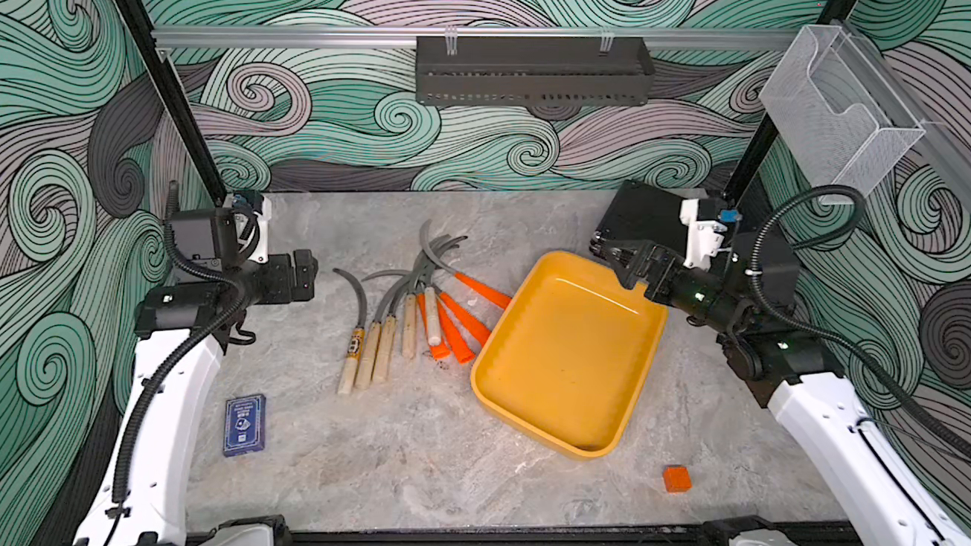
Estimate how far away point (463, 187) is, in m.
1.271
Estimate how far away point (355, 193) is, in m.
1.259
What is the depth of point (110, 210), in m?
0.896
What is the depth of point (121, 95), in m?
0.922
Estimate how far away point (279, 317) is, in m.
1.029
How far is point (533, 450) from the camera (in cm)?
86.9
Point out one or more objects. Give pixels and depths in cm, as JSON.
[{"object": "blue playing card box", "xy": [245, 415], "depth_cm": 88.4}]
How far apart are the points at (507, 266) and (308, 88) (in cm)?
53.5
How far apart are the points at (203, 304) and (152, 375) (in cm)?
7.6
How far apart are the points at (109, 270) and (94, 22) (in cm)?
39.6
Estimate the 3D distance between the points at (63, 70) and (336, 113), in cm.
46.7
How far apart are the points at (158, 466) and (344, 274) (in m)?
0.688
